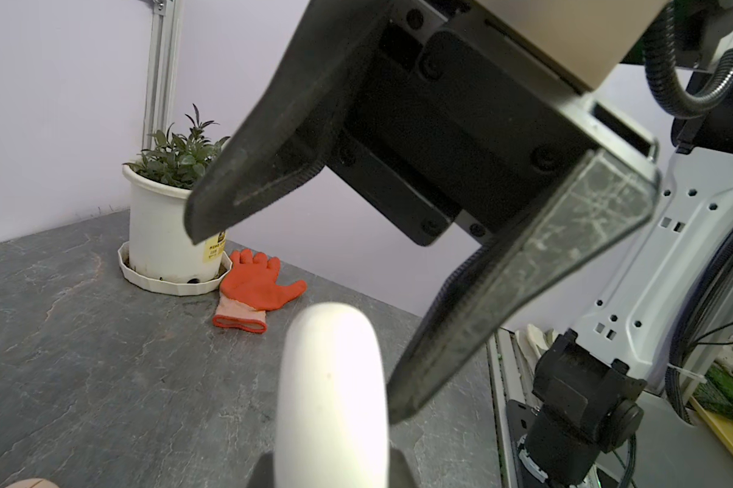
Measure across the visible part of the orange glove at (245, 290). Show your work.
Physical size ≈ 9.5 cm
Edges: (222, 283), (283, 304)
Size in pixels = √((283 - 222)² + (304 - 283)²) = 65 px
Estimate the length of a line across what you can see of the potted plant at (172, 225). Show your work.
Physical size ≈ 19.1 cm
Edges: (171, 283), (175, 134)
Size in pixels = √((175 - 171)² + (283 - 134)²) = 149 px
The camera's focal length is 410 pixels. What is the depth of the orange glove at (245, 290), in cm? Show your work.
Depth = focal length × physical size / size in pixels = 410 × 9.5 / 65 = 59.9 cm
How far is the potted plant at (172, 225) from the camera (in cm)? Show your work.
Depth = focal length × physical size / size in pixels = 410 × 19.1 / 149 = 52.6 cm
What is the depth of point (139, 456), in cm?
34.5
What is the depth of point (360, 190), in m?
0.160
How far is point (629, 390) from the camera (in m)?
0.371
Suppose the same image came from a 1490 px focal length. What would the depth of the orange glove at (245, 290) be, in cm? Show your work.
Depth = focal length × physical size / size in pixels = 1490 × 9.5 / 65 = 217.8 cm
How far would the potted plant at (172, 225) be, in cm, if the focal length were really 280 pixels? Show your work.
Depth = focal length × physical size / size in pixels = 280 × 19.1 / 149 = 35.9 cm
